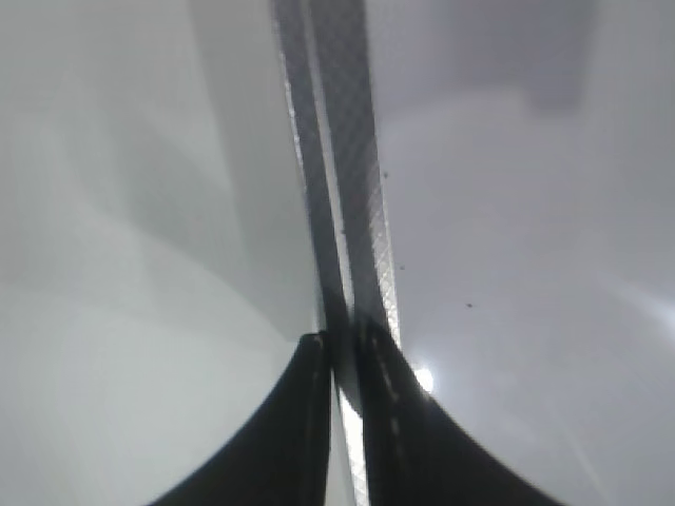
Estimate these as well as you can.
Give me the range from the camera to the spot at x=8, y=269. Roughly 5.8 inches.
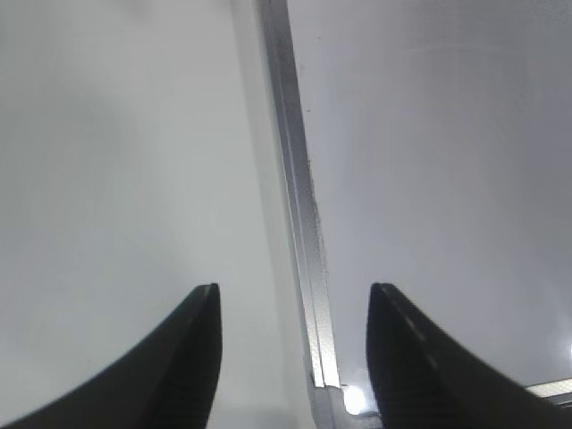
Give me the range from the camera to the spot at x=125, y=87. Roughly 12.2 inches.
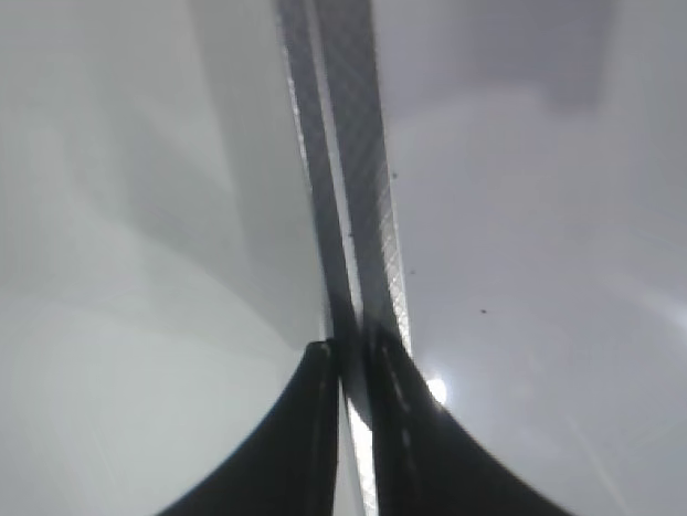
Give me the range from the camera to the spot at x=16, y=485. Roughly 7.1 inches.
